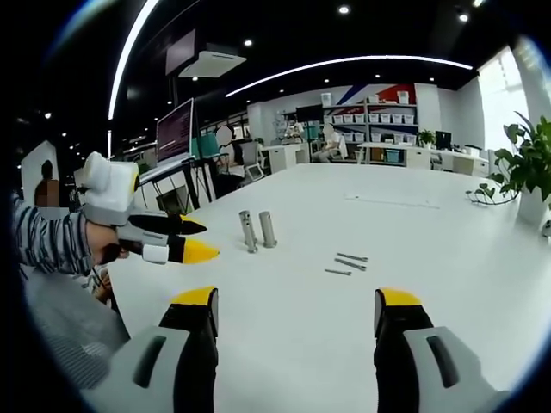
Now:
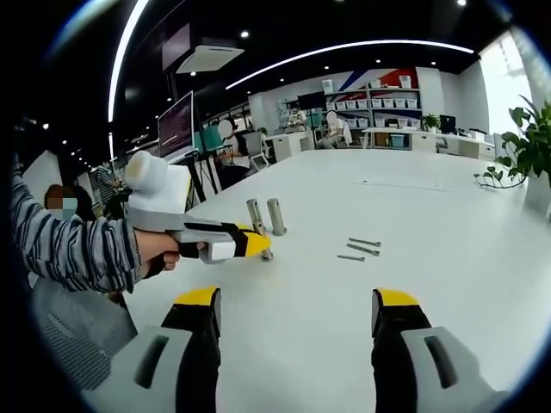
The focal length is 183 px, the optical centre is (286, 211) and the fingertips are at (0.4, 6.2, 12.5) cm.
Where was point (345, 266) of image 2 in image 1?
[332, 280]
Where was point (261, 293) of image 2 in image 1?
[251, 302]
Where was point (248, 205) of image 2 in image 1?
[240, 216]
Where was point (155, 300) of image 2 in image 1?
[143, 296]
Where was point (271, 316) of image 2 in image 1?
[260, 322]
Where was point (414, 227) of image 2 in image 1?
[402, 243]
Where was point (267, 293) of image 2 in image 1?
[257, 302]
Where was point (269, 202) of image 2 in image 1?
[261, 215]
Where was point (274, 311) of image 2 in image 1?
[262, 318]
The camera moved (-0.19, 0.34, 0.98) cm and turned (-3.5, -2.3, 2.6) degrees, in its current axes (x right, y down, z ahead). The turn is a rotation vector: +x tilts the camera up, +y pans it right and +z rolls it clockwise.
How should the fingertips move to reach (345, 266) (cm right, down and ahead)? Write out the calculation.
Match in image 1: (332, 280)
Lens distortion: small
With the camera's turn undone = (332, 280) rotated by (3.5, 2.3, -2.6) degrees = (342, 266)
Shift in x = 342 - 345 = -3 px, too small to triangulate
Depth by eye ≈ 22.6 cm
Right of the camera ≈ 7.8 cm
Down from the camera ≈ 7.3 cm
Offset = (right, down, depth) - fingertips = (7.8, 7.3, 22.6) - (0.4, 6.2, 12.5) = (7.4, 1.1, 10.1) cm
If I closed now, would that point be between the fingertips? no
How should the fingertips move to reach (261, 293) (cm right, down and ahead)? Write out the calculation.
Match in image 1: (251, 302)
Lens distortion: small
With the camera's turn undone = (251, 302) rotated by (3.5, 2.3, -2.6) degrees = (263, 289)
Shift in y = 289 - 293 = -4 px, too small to triangulate
Depth by eye ≈ 20.9 cm
Right of the camera ≈ -3.1 cm
Down from the camera ≈ 10.3 cm
Offset = (right, down, depth) - fingertips = (-3.1, 10.3, 20.9) - (0.4, 6.2, 12.5) = (-3.5, 4.1, 8.4) cm
If I closed now, would that point be between the fingertips? no
